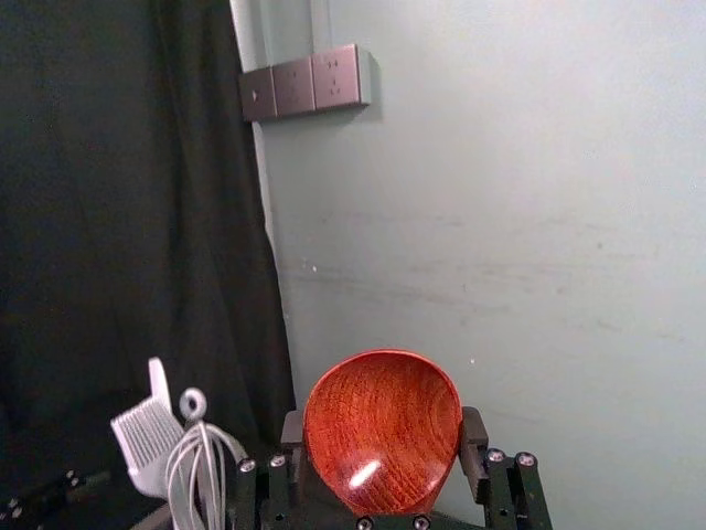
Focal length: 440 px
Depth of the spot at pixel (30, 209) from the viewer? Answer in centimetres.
64.9
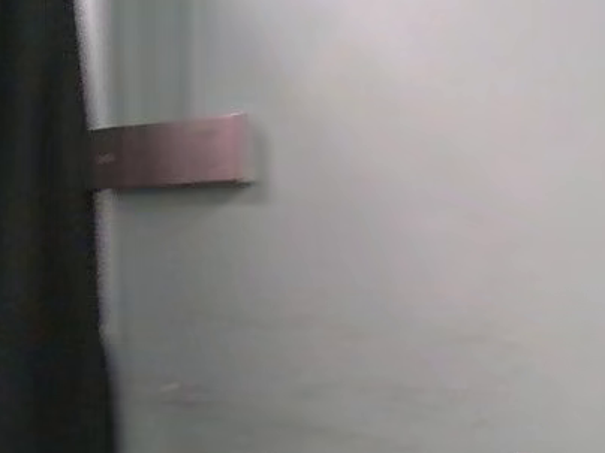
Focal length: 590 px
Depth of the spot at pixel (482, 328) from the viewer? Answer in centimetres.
66.5
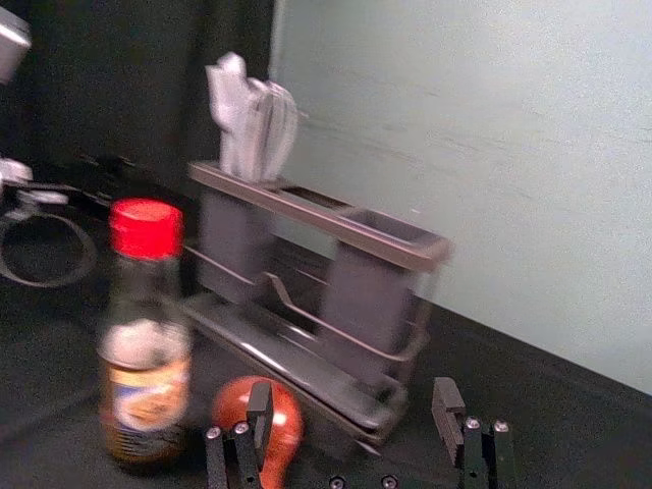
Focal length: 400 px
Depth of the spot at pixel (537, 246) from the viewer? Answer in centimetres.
74.2
